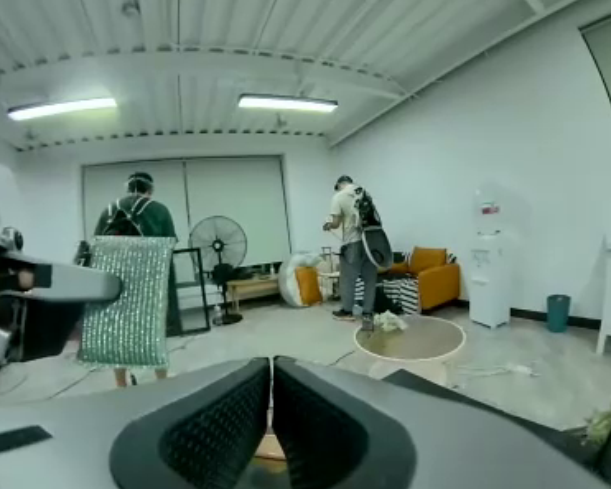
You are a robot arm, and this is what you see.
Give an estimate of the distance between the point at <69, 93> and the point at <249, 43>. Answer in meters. About 2.0 m apart.
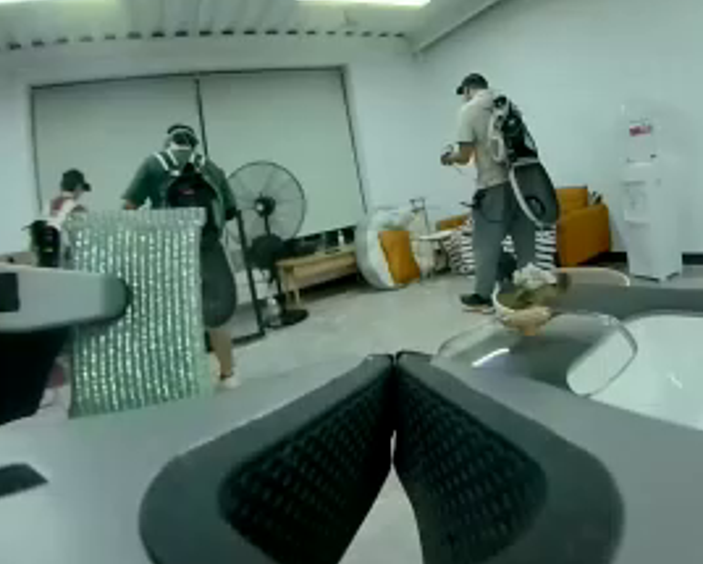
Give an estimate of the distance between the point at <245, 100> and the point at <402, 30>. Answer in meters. About 2.2 m apart.
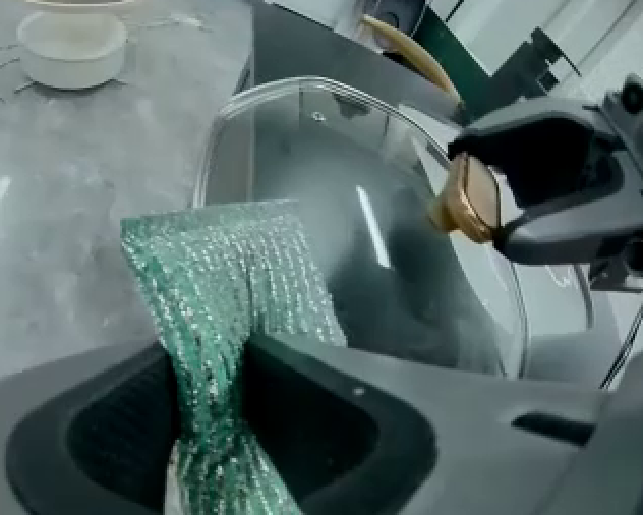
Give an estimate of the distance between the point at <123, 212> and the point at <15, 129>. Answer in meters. About 0.5 m apart.
